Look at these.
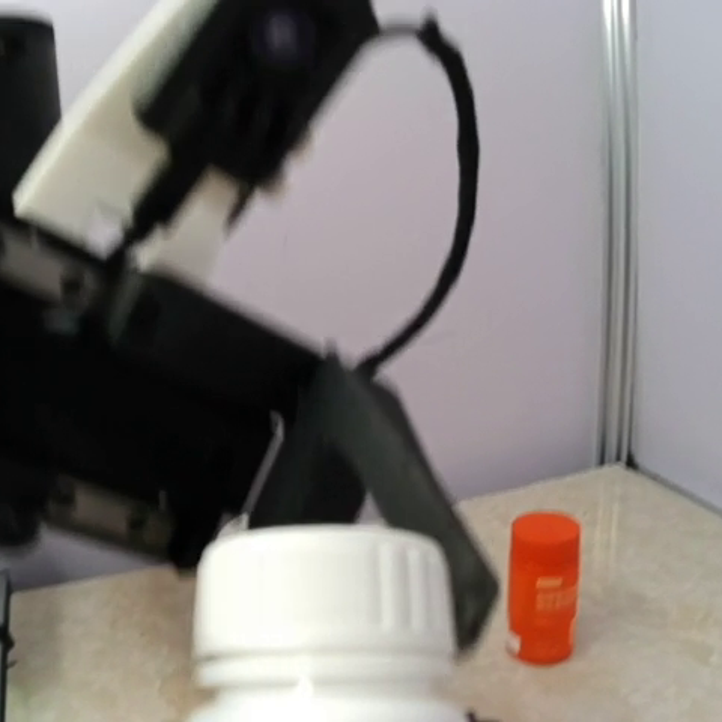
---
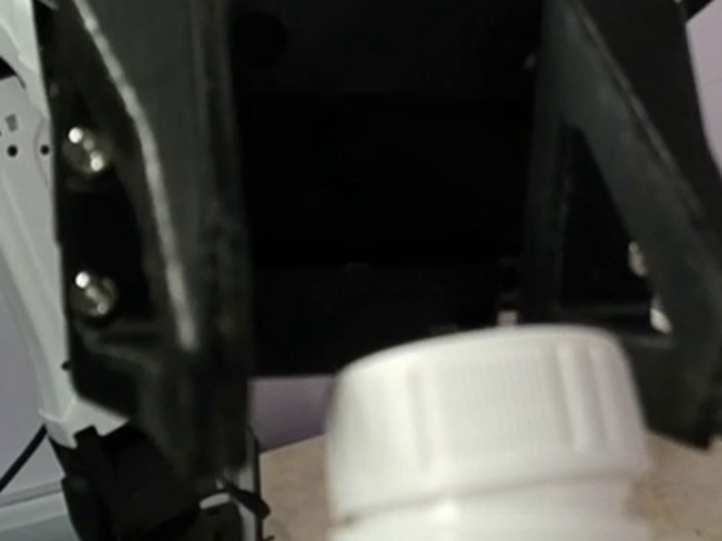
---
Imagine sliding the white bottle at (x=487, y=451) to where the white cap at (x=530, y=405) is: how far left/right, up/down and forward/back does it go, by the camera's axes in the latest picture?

0.3 cm right / 0.3 cm up / 0.3 cm forward

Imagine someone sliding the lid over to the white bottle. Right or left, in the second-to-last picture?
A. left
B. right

A. left

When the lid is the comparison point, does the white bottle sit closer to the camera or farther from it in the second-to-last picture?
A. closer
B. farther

A. closer

